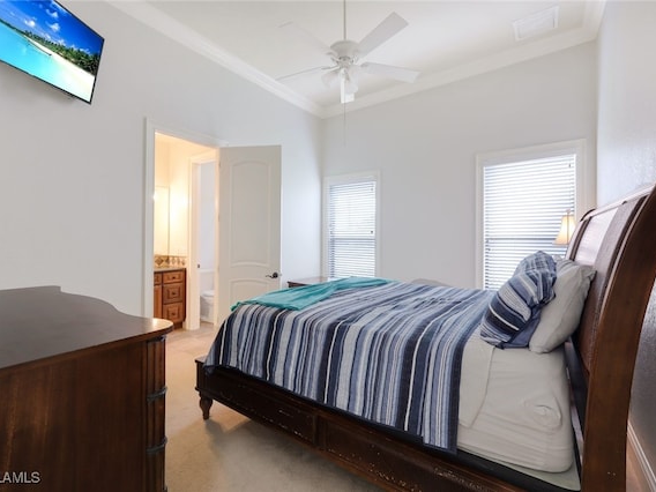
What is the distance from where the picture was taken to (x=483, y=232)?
374 centimetres

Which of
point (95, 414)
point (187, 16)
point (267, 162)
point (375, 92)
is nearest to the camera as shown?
point (95, 414)

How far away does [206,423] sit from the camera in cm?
222

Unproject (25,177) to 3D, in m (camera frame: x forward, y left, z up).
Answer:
(2.28, 2.10, 0.48)

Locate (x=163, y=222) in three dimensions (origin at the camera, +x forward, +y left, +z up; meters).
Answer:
(5.06, 2.55, 0.37)

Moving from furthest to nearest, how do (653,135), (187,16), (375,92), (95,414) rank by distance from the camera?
(375,92)
(187,16)
(653,135)
(95,414)

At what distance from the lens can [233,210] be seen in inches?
151

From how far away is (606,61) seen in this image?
2.58 meters

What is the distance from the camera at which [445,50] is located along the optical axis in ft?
11.5

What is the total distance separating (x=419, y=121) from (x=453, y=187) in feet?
3.26

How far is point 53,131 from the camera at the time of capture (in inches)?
95.1

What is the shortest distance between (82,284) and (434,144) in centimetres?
394

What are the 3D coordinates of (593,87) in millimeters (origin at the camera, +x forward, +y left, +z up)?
(3143, -2576, 1542)

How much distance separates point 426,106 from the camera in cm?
415

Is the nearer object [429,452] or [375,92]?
[429,452]

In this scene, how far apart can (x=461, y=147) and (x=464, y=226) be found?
3.15 ft

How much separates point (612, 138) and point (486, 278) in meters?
1.83

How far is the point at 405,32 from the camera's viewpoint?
10.4 feet

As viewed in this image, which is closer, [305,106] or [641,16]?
[641,16]

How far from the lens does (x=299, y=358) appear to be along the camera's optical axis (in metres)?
1.74

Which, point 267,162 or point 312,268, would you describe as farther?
point 312,268

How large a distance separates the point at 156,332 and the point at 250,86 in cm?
383

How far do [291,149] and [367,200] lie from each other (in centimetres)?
132
